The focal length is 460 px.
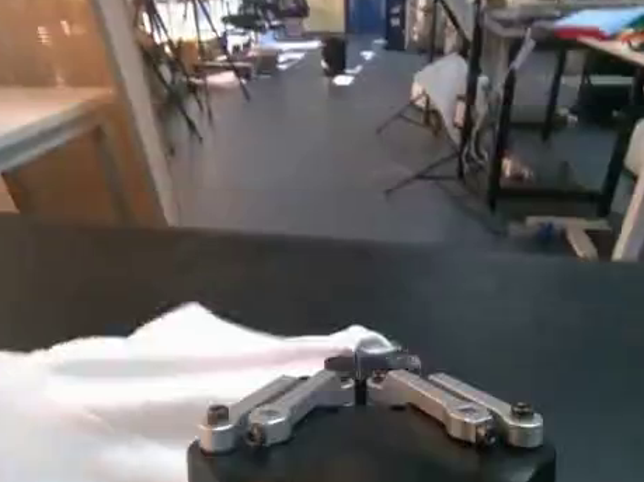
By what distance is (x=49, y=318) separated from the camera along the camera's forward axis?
34.6cm

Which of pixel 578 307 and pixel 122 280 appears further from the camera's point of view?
pixel 122 280

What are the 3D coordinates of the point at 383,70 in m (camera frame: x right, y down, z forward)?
(0.676, -1.859, 5.015)

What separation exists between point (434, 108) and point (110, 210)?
8.265 feet

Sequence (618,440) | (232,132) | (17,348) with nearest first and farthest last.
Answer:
(618,440) → (17,348) → (232,132)

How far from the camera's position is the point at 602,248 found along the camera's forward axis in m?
1.797

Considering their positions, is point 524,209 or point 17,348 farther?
point 524,209

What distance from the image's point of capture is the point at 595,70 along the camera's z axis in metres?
3.331

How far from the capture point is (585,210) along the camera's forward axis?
6.835ft

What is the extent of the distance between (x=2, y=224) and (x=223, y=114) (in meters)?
3.518

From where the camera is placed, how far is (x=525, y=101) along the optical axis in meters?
3.563

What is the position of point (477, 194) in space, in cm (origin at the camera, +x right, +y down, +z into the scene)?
(77.4, -23.3, 225.9)

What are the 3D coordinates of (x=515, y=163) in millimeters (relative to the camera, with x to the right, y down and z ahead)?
(1070, -429, 2502)

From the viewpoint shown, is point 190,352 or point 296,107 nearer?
point 190,352

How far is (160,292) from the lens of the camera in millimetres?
368

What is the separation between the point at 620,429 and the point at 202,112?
12.865 ft

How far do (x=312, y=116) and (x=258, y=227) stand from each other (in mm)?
1760

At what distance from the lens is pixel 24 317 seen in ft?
1.148

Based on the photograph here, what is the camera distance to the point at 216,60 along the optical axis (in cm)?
501.2

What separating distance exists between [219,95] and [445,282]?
4367 millimetres

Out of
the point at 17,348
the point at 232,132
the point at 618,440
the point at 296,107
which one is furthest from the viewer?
the point at 296,107

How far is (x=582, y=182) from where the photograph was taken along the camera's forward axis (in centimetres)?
240.3

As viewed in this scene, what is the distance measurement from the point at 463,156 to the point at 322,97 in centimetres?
235.2
